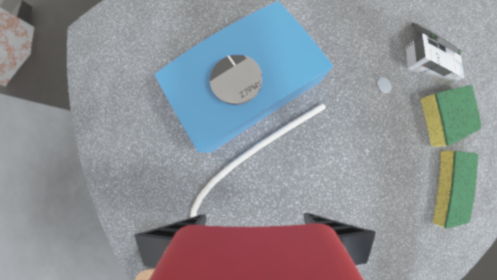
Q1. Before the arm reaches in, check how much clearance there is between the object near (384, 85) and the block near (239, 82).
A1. 8.1 cm

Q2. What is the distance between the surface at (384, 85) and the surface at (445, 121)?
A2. 9.8 cm

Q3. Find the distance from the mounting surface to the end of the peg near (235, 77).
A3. 0.8 cm

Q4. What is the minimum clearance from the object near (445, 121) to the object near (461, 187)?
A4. 1.3 cm

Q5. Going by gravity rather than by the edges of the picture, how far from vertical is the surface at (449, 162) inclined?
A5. 1 degree

